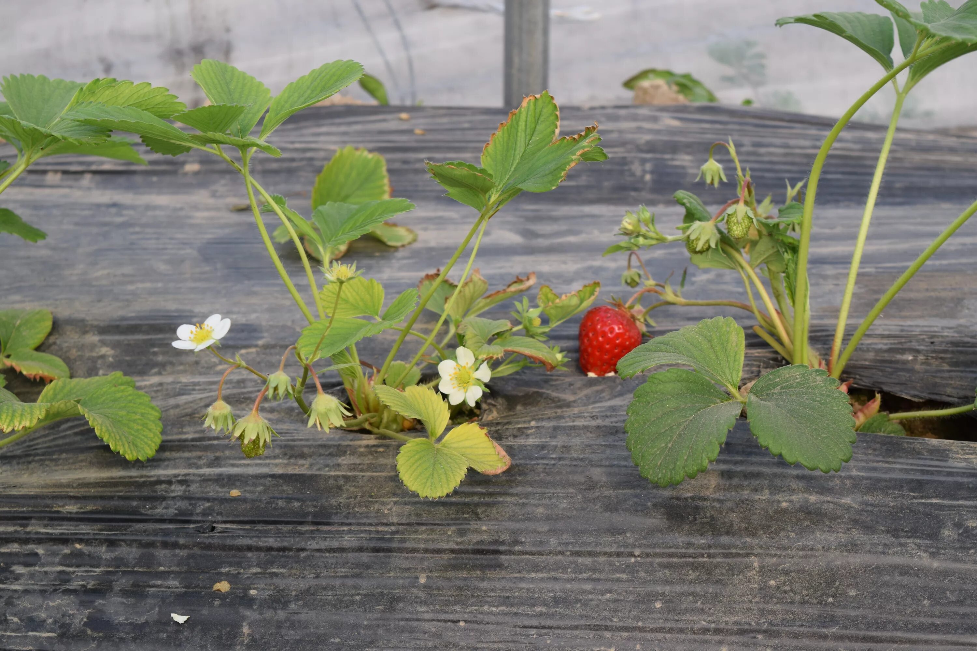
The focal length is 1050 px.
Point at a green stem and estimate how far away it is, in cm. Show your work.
Pixel: (808, 215)
Endpoints: (793, 361), (911, 57)
Size in the image = sqrt((911 - 793)^2 + (361 - 57)^2) = 326 px
Real size ≈ 15.3 cm
Distance from the camera = focal length * real size / size in the image = 1050 * 15.3 / 326 = 49.3 cm
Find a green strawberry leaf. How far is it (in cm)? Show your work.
Pixel: (131, 123)
Endpoints: (71, 108), (200, 145)
Size in the image = sqrt((200 - 71)^2 + (145 - 108)^2) = 134 px
Real size ≈ 5.4 cm
Distance from the camera = focal length * real size / size in the image = 1050 * 5.4 / 134 = 42.3 cm
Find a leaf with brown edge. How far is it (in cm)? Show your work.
Pixel: (535, 148)
Endpoints: (483, 167), (596, 125)
Size in the image = sqrt((596 - 483)^2 + (167 - 125)^2) = 121 px
Real size ≈ 5.1 cm
Distance from the camera = focal length * real size / size in the image = 1050 * 5.1 / 121 = 44.3 cm
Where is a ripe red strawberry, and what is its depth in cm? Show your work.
Pixel: (606, 339)
Endpoints: (588, 374), (622, 306)
Size in the image = sqrt((622 - 588)^2 + (374 - 306)^2) = 76 px
Real size ≈ 3.9 cm
Distance from the camera = focal length * real size / size in the image = 1050 * 3.9 / 76 = 53.9 cm
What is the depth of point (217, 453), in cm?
50.8
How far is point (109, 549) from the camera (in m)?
0.465
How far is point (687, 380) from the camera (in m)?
0.445
